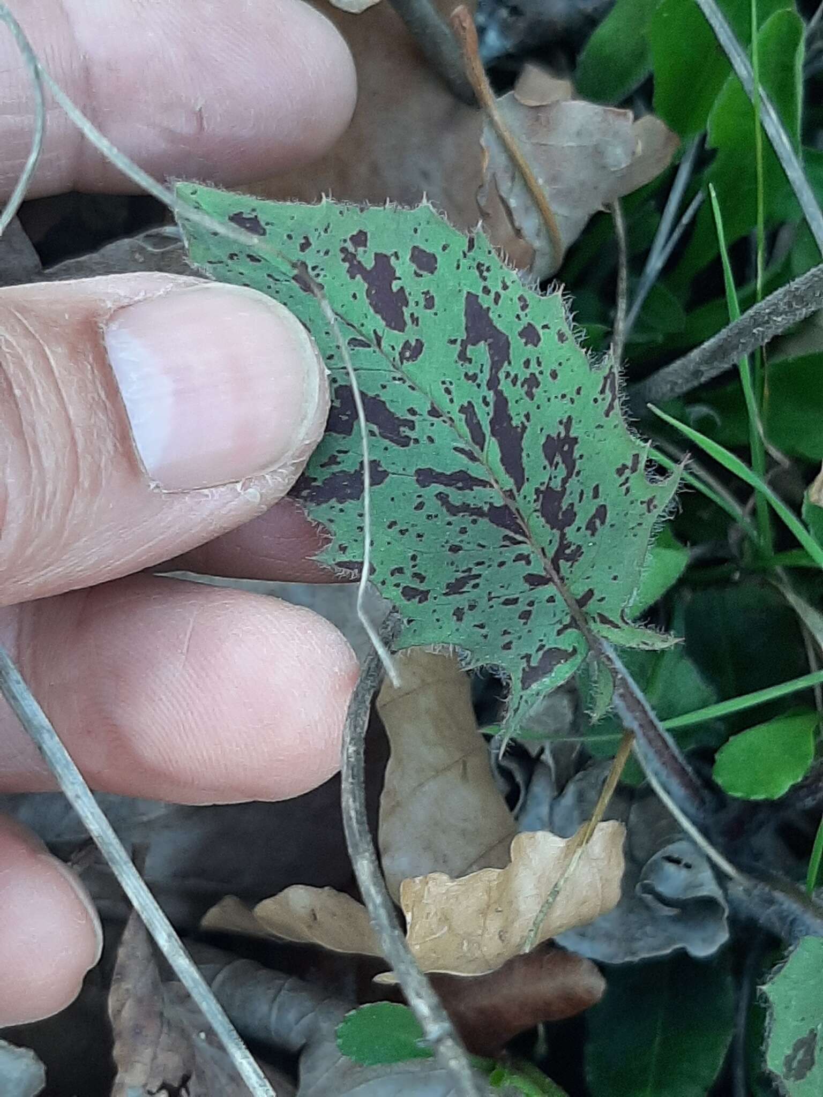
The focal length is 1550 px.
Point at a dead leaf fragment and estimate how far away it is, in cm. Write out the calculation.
Location: (466, 904)
Endpoints: (213, 927), (621, 878)
Apparent span = √((621 − 213)² + (927 − 878)²) = 411 px
Actual span ≈ 3.7 cm
Distance = focal length × actual span ÷ apparent span = 1550 × 3.7 ÷ 411 = 14.0 cm
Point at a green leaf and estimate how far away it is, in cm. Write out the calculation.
Location: (460, 436)
Endpoints: (311, 208), (587, 646)
Apparent span = √((587 − 311)² + (646 − 208)²) = 518 px
Actual span ≈ 4.2 cm
Distance = focal length × actual span ÷ apparent span = 1550 × 4.2 ÷ 518 = 12.6 cm
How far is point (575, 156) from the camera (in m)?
0.155
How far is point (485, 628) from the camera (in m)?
0.130
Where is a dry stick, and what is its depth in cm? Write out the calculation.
Location: (582, 837)
Endpoints: (524, 951), (632, 736)
Apparent span = √((632 − 524)² + (951 − 736)²) = 241 px
Actual span ≈ 2.1 cm
Distance = focal length × actual span ÷ apparent span = 1550 × 2.1 ÷ 241 = 13.5 cm
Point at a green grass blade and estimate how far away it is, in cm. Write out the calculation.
Location: (744, 382)
Endpoints: (753, 0), (770, 553)
Apparent span = √((770 − 753)² + (553 − 0)²) = 553 px
Actual span ≈ 5.4 cm
Distance = focal length × actual span ÷ apparent span = 1550 × 5.4 ÷ 553 = 15.1 cm
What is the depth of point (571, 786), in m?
0.159
